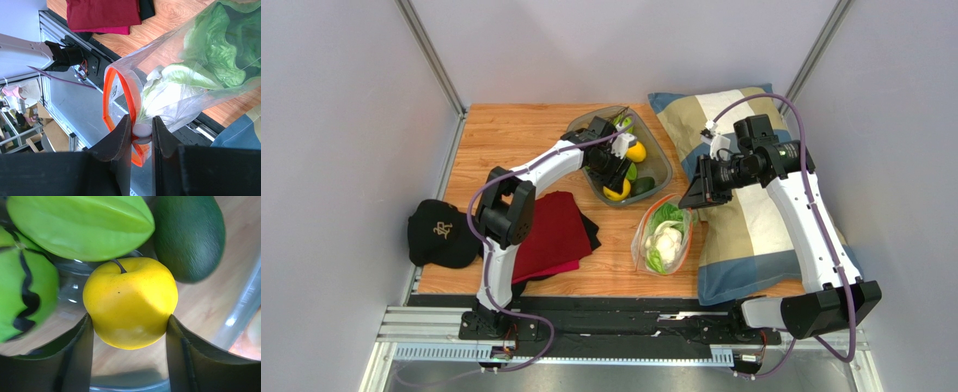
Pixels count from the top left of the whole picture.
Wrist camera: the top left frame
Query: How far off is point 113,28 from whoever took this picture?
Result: 46.5 cm
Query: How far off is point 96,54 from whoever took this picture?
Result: 58.2 cm
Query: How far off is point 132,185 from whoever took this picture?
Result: 71.4 cm
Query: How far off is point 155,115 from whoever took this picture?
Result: 14.0 cm
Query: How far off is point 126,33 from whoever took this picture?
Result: 45.5 cm
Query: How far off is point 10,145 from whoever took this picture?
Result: 421.0 cm
